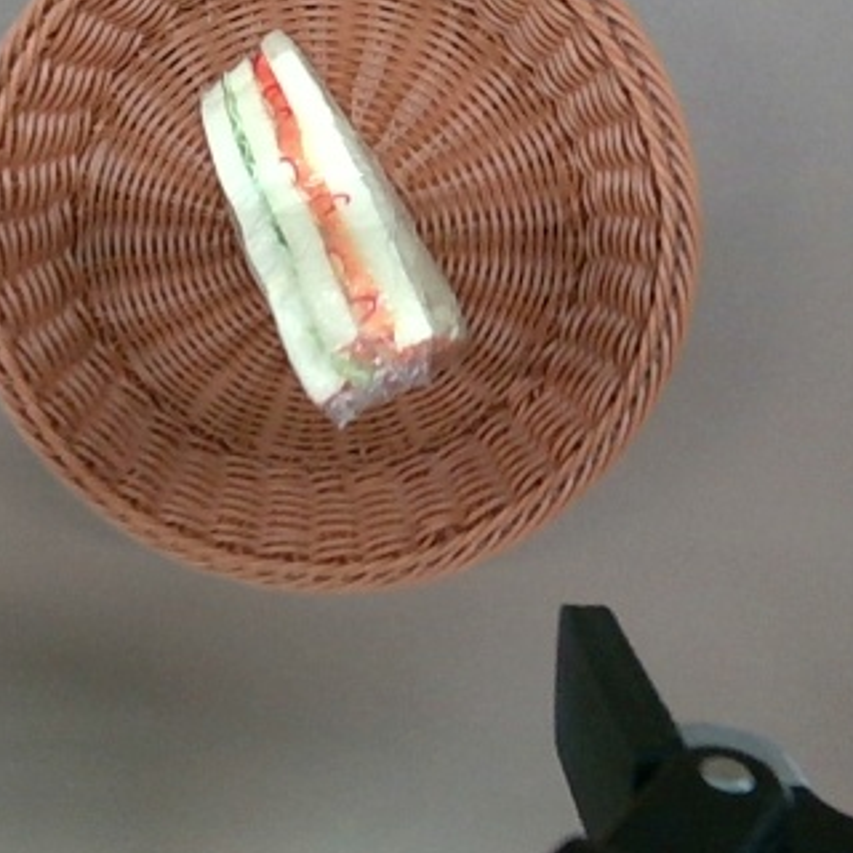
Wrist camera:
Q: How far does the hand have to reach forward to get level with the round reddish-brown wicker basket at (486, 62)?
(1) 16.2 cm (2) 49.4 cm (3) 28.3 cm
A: (3) 28.3 cm
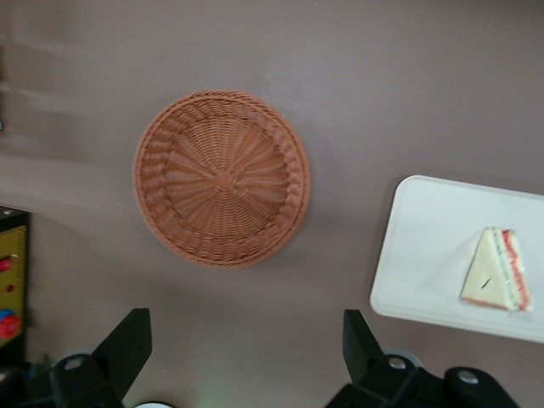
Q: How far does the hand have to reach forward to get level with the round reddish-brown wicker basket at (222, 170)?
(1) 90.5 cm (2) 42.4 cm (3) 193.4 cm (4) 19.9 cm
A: (2) 42.4 cm
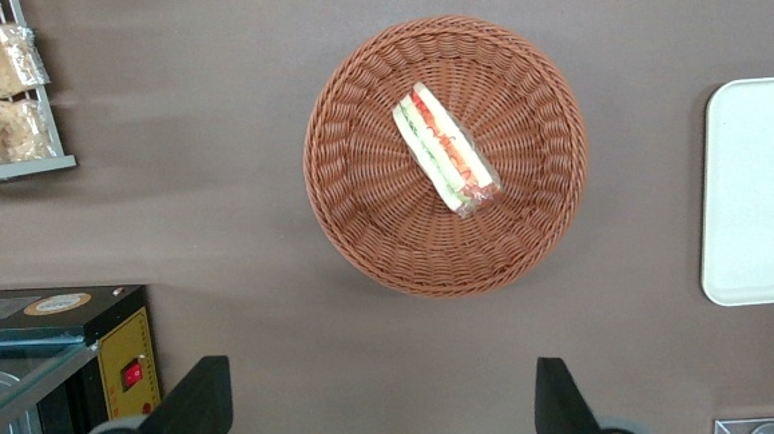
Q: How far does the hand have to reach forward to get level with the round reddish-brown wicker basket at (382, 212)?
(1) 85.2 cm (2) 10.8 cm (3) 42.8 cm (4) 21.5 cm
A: (3) 42.8 cm
